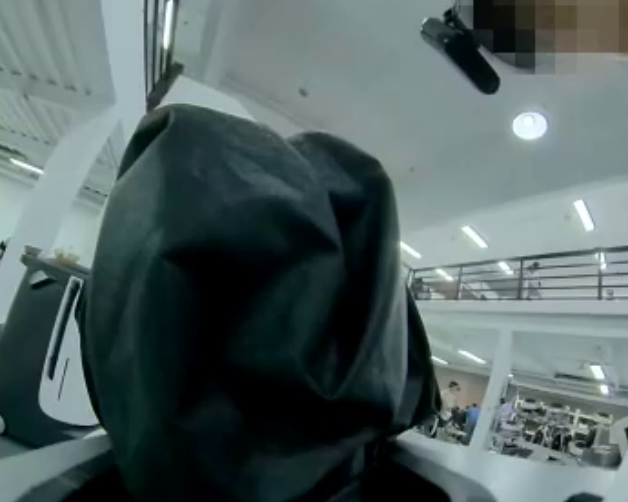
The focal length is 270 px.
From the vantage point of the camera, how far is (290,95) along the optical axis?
5.60m

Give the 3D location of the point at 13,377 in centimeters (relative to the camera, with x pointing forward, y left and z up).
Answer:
(75.4, 145.3, -58.2)

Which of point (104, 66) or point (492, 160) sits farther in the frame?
point (492, 160)

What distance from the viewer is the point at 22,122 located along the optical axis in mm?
2231

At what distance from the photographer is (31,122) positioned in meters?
2.22

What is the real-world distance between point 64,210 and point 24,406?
4.379 ft

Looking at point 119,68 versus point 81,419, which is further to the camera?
point 119,68

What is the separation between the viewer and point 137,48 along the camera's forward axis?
1.68 m

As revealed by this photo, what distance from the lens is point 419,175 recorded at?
6.58m

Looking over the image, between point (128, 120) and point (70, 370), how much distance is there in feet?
7.18

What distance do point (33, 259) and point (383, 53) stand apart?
5.35m

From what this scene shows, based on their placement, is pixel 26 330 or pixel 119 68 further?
pixel 119 68

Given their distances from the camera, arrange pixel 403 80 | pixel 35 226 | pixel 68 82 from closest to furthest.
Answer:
pixel 35 226 < pixel 68 82 < pixel 403 80

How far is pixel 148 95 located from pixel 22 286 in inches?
105.78

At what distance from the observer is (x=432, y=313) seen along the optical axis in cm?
540.8

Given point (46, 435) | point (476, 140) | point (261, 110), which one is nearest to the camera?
point (46, 435)

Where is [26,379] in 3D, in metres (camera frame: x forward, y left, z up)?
(0.790, 1.387, -0.593)

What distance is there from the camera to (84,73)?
138.3 centimetres

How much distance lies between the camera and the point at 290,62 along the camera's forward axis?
15.819 ft

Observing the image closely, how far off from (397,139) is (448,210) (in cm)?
253.3

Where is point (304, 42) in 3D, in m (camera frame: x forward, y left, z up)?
(4.370, 0.014, 3.649)

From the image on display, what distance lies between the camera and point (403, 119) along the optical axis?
5374 millimetres

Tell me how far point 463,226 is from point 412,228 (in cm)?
150.4
